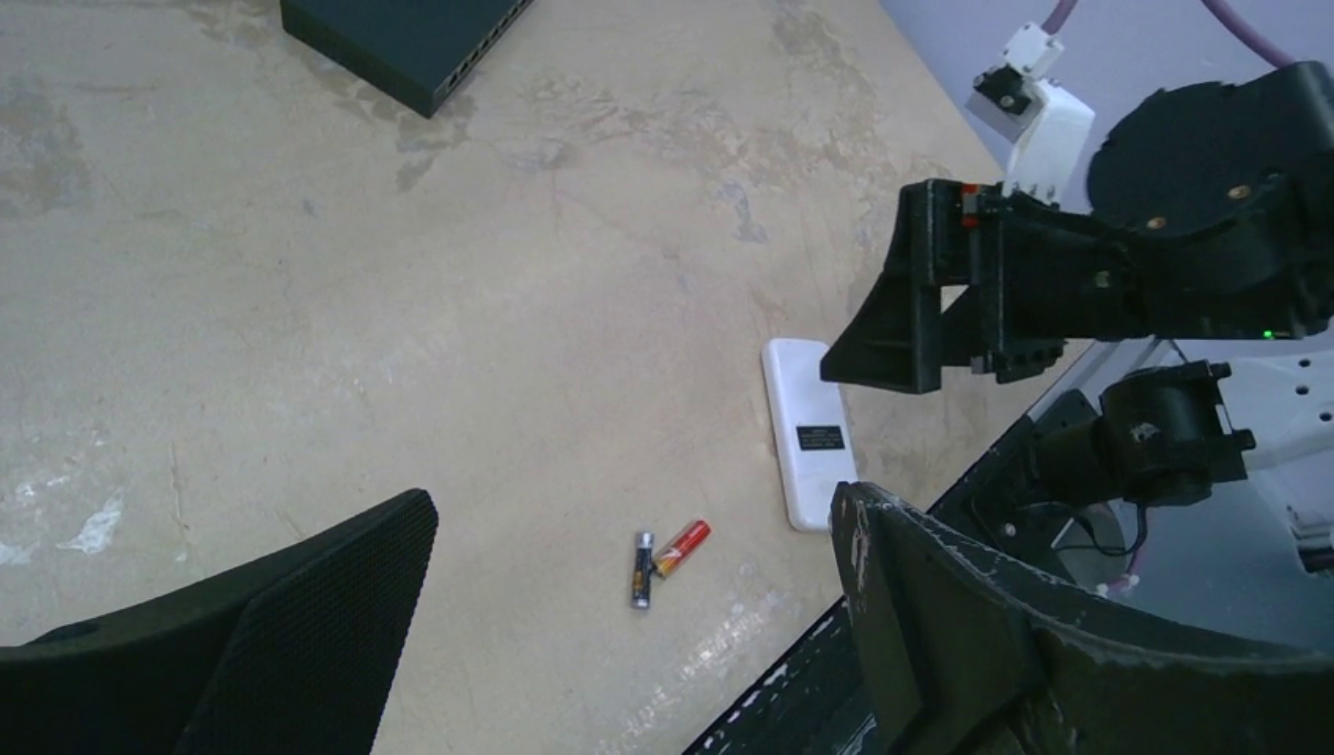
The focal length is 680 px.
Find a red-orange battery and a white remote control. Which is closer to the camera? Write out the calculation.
Red-orange battery: at (683, 543), depth ≈ 39.6 cm
White remote control: at (812, 439), depth ≈ 45.2 cm
Comparison: 39.6 < 45.2
Closer to the camera: red-orange battery
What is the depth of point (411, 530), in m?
0.130
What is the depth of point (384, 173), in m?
0.410
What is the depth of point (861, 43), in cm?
67.9
